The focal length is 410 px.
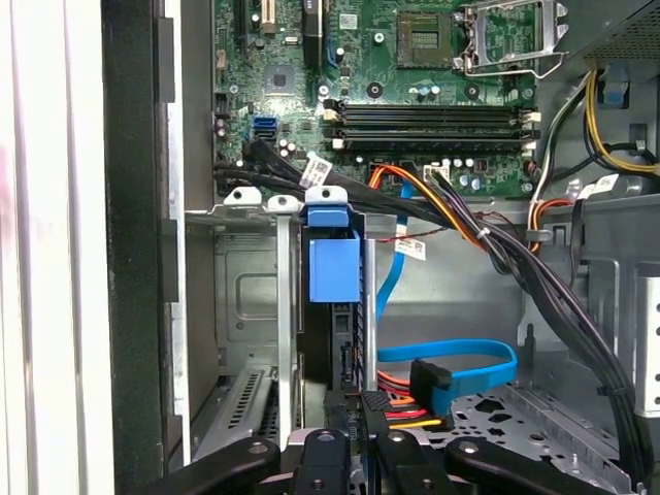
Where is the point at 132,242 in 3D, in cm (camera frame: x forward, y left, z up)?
(15.0, 7.2, 0.4)

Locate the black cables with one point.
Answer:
(562,321)

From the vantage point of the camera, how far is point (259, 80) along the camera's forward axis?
0.305 metres

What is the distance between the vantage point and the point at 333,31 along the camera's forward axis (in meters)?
0.306

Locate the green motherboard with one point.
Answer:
(413, 81)

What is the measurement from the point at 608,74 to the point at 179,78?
0.322 metres

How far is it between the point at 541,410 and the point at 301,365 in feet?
0.663

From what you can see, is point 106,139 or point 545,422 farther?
point 545,422

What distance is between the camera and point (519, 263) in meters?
0.251

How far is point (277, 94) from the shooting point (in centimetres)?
30.5

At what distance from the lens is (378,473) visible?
0.109 m

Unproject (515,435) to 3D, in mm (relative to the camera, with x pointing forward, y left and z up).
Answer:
(244, -113, -110)

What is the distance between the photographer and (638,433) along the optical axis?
19.4 centimetres

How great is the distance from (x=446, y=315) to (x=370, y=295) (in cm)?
17.4

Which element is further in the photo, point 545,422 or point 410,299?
point 410,299

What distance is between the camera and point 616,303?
232 mm

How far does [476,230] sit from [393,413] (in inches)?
5.52

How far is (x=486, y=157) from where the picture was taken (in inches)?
12.30

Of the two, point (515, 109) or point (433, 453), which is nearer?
point (433, 453)
